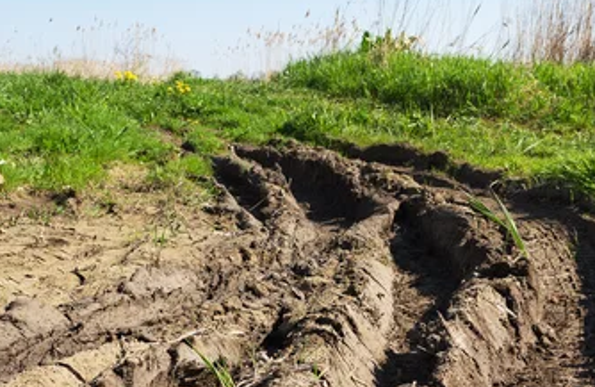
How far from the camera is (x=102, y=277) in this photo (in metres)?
4.40

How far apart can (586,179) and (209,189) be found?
9.01 ft

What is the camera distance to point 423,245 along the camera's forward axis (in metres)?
5.31

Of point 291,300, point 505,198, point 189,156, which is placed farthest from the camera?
point 189,156

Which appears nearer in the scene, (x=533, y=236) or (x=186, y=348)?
(x=186, y=348)

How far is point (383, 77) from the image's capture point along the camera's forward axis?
10.2 m

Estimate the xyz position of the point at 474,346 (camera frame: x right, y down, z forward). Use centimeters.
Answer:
(77, 67, 359)

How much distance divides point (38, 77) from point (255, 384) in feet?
26.6

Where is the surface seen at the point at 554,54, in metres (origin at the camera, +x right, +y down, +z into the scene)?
(3.39, -1.83, 10.96)

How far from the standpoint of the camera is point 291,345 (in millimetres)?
3484

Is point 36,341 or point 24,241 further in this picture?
point 24,241

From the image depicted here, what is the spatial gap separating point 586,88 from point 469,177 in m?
3.08

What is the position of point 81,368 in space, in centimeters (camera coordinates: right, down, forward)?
(-87, 71, 336)

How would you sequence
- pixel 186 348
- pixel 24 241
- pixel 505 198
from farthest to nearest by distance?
pixel 505 198
pixel 24 241
pixel 186 348

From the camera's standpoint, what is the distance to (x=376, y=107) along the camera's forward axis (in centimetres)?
944

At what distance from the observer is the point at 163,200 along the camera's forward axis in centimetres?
591

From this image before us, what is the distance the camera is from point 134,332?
377cm

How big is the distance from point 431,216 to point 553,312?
142 centimetres

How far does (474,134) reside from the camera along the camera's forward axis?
774 cm

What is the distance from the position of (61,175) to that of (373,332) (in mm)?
3212

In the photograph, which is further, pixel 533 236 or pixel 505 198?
pixel 505 198

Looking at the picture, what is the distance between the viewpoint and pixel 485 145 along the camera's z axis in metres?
7.24

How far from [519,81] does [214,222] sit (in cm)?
455
